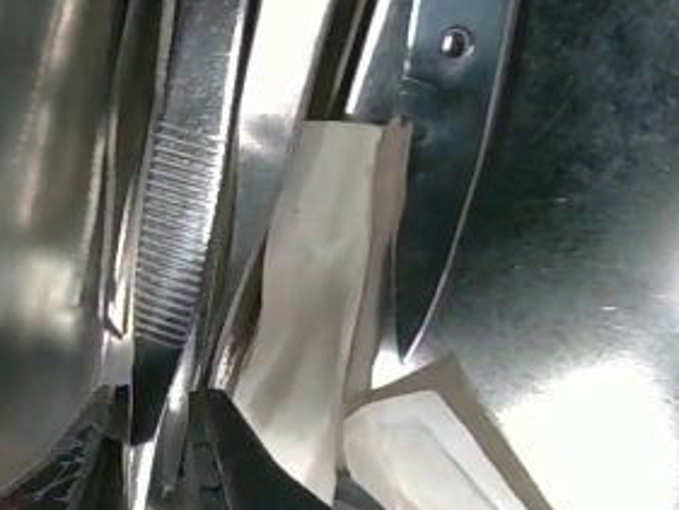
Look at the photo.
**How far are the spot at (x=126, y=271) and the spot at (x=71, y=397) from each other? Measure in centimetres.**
Estimated: 3.1cm.

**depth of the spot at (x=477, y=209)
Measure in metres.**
Approximately 0.127m.

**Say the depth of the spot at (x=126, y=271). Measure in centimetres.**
It's about 14.3cm away.

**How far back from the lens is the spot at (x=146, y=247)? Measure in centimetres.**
13.4cm or so.

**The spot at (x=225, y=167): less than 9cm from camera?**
no

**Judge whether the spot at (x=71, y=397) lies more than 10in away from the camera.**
no

